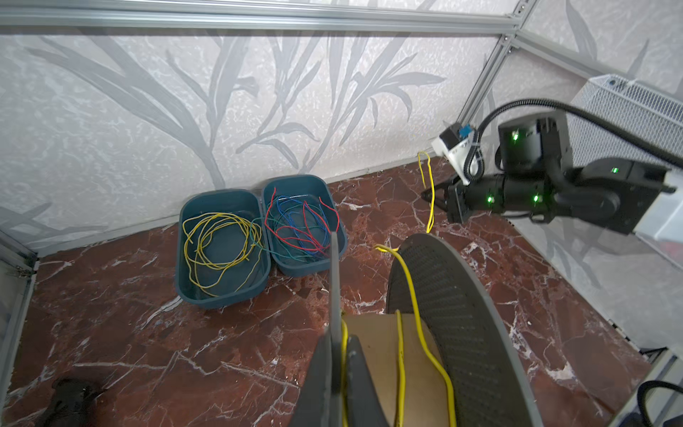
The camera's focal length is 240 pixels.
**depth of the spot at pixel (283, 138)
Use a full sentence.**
The estimated depth of the spot at pixel (283, 138) from the camera is 0.598 m.

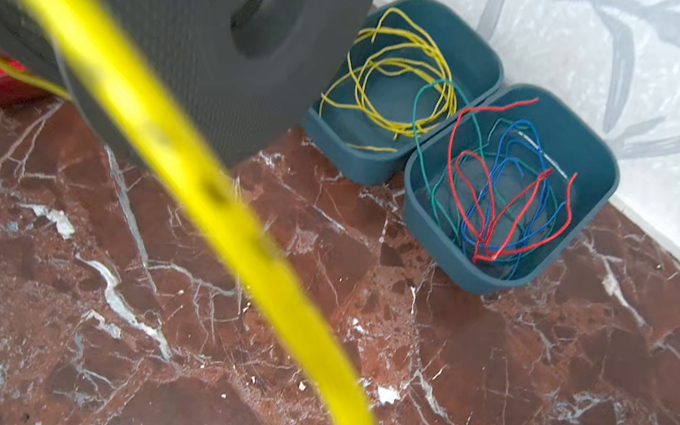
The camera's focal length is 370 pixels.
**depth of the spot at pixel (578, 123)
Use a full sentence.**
The estimated depth of the spot at pixel (578, 123) from the camera is 0.415 m.

